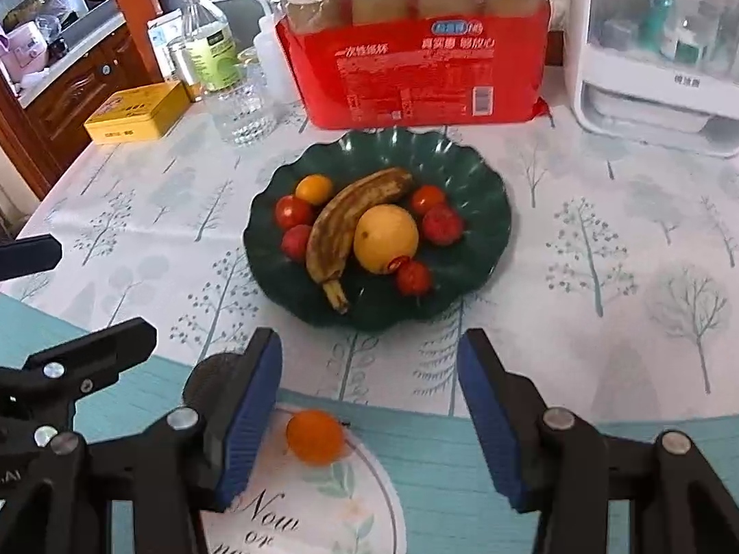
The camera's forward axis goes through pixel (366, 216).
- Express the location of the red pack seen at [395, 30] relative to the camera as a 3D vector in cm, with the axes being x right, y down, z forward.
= (2.6, -19.5, 38.0)
